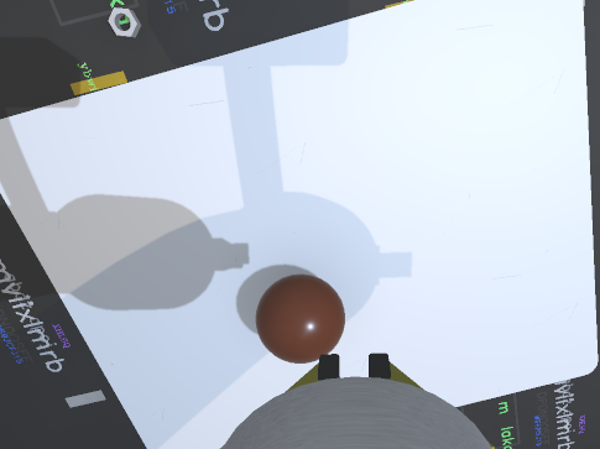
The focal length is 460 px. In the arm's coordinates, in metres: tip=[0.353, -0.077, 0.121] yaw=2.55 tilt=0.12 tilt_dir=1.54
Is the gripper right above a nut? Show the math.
Nut: at (115, 22)
Going straight down, the gripper lands at: (337, 239)
Error right in the picture ≈ -0.114 m
Error up in the picture ≈ 0.126 m
Picture right, in the arm's axes = (cos(yaw), sin(yaw)) = (cos(2.55), sin(2.55)) = (-0.830, 0.558)
Picture up, in the arm's axes = (-sin(yaw), cos(yaw)) = (-0.558, -0.830)
Move = error right × picture right + error up × picture up = -0.114 × (-0.830, 0.558) + 0.126 × (-0.558, -0.830) = (0.024, -0.168) m
Goal = tip + move = (0.353, -0.077) + (0.024, -0.168) = (0.377, -0.245) m
Length of the move = √(0.024² + (-0.168)²) = 0.170 m
Lined up (within 0.02 m)? 0.170 ≥ 0.02, so no
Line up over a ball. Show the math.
Ball: at (300, 318)
Going straight down, the gripper lands at: (337, 239)
Error right in the picture ≈ -0.025 m
Error up in the picture ≈ -0.030 m
Picture right, in the arm's axes = (cos(yaw), sin(yaw)) = (cos(2.55), sin(2.55)) = (-0.830, 0.558)
Picture up, in the arm's axes = (-sin(yaw), cos(yaw)) = (-0.558, -0.830)
Move = error right × picture right + error up × picture up = -0.025 × (-0.830, 0.558) + (-0.030) × (-0.558, -0.830) = (0.037, 0.011) m
Goal = tip + move = (0.353, -0.077) + (0.037, 0.011) = (0.390, -0.066) m
Length of the move = √(0.037² + 0.011²) = 0.039 m
Lined up to begin with (within 0.02 m)? 0.039 ≥ 0.02, so no
